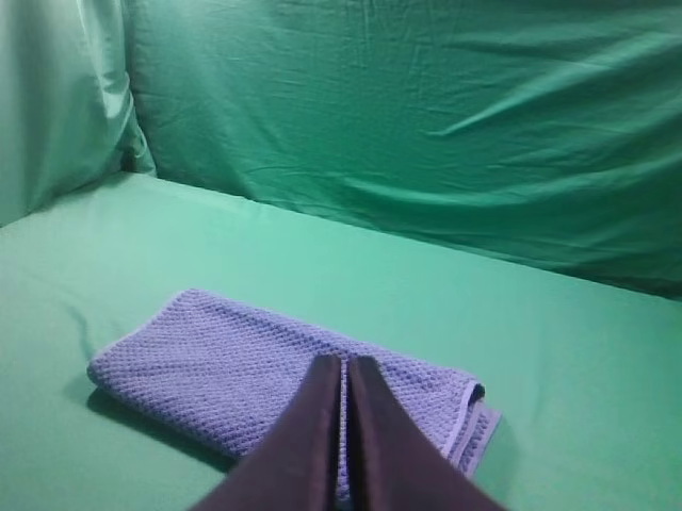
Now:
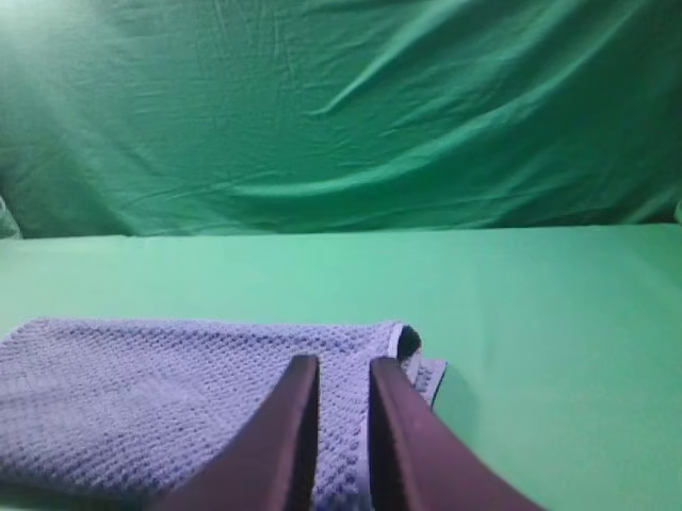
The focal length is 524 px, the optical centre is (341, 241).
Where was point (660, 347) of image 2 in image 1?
[676, 445]
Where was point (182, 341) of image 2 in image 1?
[300, 342]
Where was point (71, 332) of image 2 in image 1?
[217, 309]
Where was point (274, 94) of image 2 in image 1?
[399, 109]
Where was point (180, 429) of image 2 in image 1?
hidden
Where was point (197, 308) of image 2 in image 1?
[306, 299]
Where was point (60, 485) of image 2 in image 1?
[218, 448]
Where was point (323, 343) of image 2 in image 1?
[408, 376]
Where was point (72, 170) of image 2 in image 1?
[209, 129]
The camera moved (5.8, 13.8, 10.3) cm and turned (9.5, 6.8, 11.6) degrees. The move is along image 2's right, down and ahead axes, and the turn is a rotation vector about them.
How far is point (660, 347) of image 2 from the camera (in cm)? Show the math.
Match in image 1: (676, 445)
Lens distortion: small
Without the rotation = (676, 445) rotated by (-9.5, -6.8, -11.6) degrees = (655, 465)
Shift in y = 465 − 347 = 118 px
Pixels from centre = 465 − 241 = 224 px
Depth = (focal length × move down − pixels from centre × move ahead) / shift = (524 × 13.8 − 224 × 10.3) / 118 = (7231.2 − 2307.2) / 118 = 4924 / 118 = 41.7 cm
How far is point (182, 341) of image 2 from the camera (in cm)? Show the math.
Match in image 1: (300, 342)
Lens distortion: small
Without the rotation = (300, 342) rotated by (-9.5, -6.8, -11.6) degrees = (265, 451)
Shift in y = 451 − 341 = 110 px
Pixels from centre = 451 − 241 = 210 px
Depth = (focal length × move down − pixels from centre × move ahead) / shift = (524 × 13.8 − 210 × 10.3) / 110 = (7231.2 − 2163) / 110 = 5068.2 / 110 = 46.1 cm
